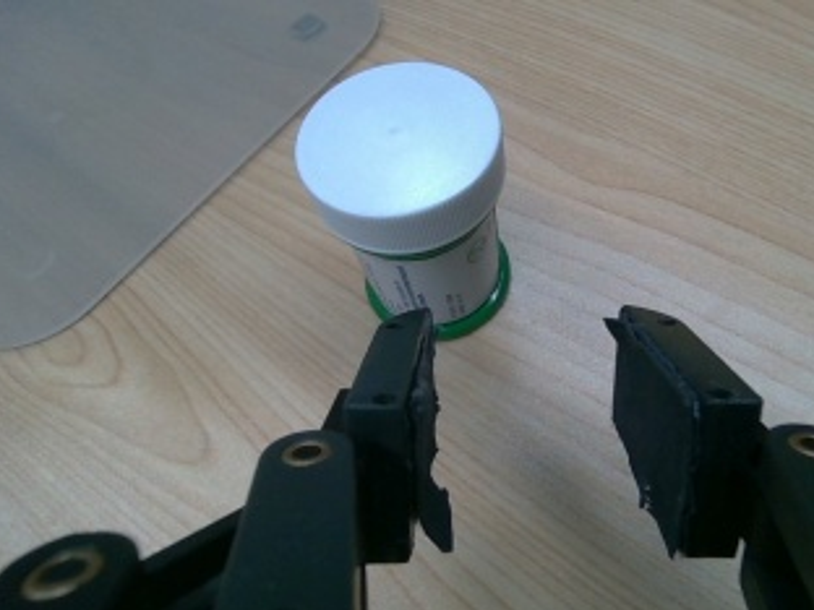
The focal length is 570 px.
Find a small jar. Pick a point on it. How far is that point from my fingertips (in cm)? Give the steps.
Where the fingertips would meet: at (524, 346), depth: about 11.2 cm
Small jar: at (400, 131), depth: about 10.9 cm
Forward = object depth - fingertip depth = 10.9 - 11.2 = -0.3 cm
Right of the fingertips: about -2.4 cm
Down from the fingertips: about -4.1 cm
Distance = sqrt(forward^2 + right^2 + down^2) = sqrt((-0.3)^2 + (-2.4)^2 + (-4.1)^2) = 4.8 cm
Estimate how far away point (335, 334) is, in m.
0.15
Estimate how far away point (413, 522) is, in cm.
7.3
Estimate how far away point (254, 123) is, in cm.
18.7
